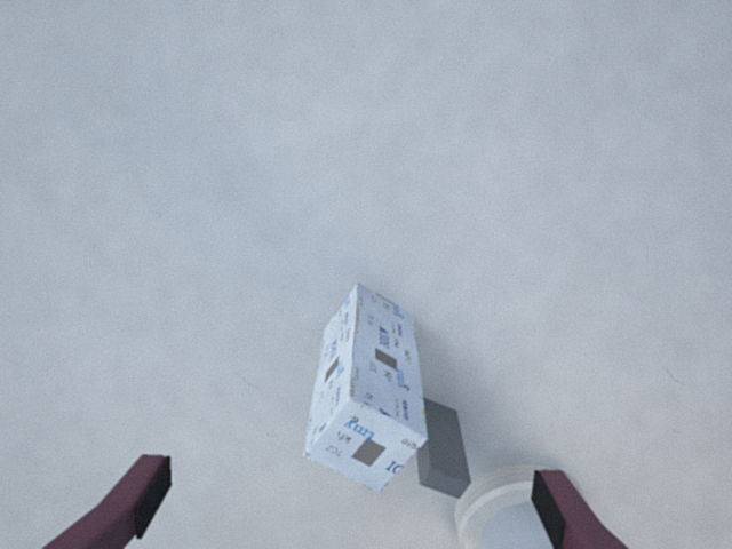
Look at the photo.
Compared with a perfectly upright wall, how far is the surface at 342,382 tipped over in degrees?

0

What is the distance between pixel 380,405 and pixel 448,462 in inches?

4

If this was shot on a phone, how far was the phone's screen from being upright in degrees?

65

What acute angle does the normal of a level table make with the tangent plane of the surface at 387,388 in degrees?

0

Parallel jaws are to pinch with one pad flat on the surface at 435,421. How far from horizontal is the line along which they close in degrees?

0

